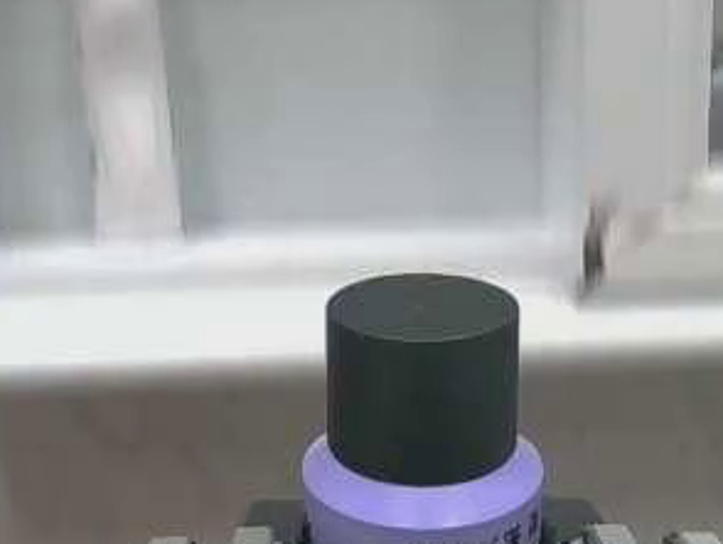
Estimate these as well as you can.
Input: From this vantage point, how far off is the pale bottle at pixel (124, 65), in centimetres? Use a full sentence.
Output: The pale bottle at pixel (124, 65) appears at a camera distance of 41.0 centimetres.
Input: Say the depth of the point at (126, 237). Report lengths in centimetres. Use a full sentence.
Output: The camera is separated from the point at (126, 237) by 41.1 centimetres.
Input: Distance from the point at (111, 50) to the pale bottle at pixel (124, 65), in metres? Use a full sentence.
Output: The direct distance between the pale bottle at pixel (124, 65) and the point at (111, 50) works out to 0.008 metres.
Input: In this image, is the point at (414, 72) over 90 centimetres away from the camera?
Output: no
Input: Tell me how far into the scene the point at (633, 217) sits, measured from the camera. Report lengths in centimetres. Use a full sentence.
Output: The depth of the point at (633, 217) is 36.7 centimetres.
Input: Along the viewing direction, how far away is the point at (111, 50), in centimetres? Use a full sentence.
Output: The distance from the camera to the point at (111, 50) is 41.0 centimetres.
